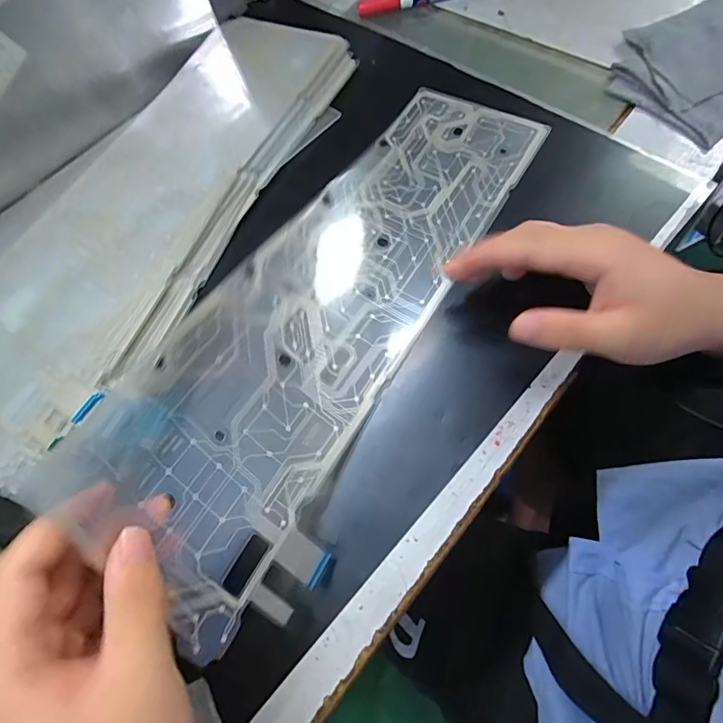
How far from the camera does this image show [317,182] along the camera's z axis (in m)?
0.637

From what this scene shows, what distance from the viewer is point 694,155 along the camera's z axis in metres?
0.353

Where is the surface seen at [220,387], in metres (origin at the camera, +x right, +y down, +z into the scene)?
(-0.077, 0.014, 0.258)

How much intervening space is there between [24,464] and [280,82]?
1.188 feet

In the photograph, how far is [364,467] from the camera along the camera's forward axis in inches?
11.37

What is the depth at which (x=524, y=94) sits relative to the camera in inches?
15.64

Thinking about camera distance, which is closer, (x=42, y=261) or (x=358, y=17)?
(x=42, y=261)

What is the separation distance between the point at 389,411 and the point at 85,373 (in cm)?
21.0

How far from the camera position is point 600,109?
38.7 cm

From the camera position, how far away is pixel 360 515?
0.283m

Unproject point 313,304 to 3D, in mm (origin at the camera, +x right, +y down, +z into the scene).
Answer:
(-33, -39, 318)

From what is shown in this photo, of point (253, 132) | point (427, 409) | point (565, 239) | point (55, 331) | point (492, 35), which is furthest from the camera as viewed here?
point (492, 35)

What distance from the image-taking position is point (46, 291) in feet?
1.161

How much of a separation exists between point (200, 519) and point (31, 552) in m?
0.071

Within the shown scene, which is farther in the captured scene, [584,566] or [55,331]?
[584,566]

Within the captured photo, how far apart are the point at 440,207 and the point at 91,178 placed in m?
0.293

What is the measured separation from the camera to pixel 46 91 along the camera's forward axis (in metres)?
0.404

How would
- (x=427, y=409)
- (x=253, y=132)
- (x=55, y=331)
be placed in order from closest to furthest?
1. (x=427, y=409)
2. (x=55, y=331)
3. (x=253, y=132)

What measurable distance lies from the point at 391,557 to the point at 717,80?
444mm

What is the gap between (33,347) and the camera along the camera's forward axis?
338 millimetres

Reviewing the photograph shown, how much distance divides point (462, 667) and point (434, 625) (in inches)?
1.58

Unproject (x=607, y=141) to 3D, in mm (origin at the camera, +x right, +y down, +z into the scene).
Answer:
(198, -177, 369)

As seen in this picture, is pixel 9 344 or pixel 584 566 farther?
pixel 584 566
